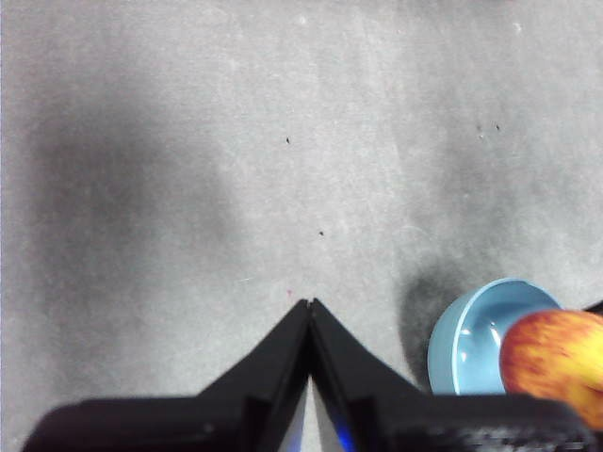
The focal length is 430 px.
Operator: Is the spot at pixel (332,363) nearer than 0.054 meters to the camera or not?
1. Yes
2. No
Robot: 2
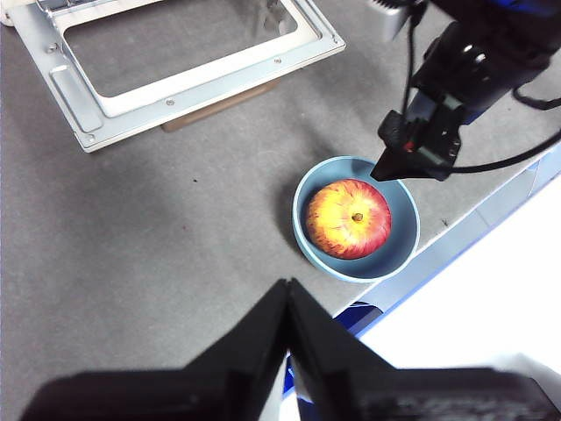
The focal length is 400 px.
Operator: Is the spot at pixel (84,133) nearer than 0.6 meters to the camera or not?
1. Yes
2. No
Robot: 1
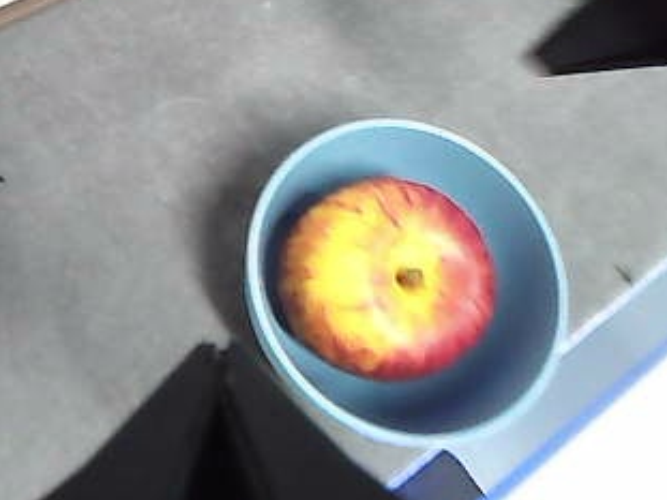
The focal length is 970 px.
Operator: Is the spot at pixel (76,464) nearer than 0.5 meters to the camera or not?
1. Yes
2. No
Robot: 1
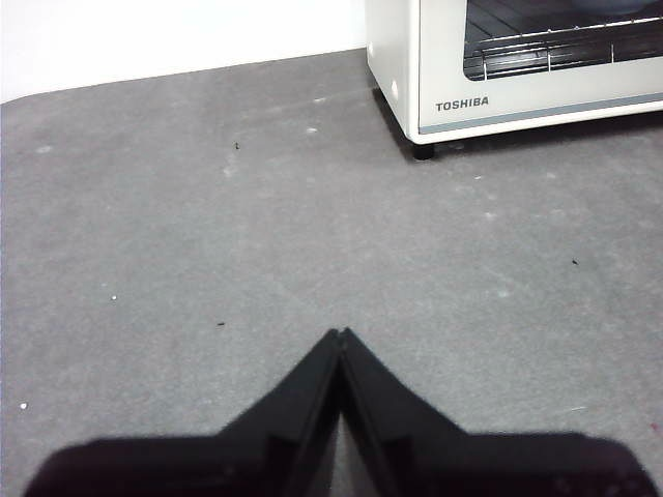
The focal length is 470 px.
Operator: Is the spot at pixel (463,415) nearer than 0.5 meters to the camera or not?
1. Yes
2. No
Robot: 1
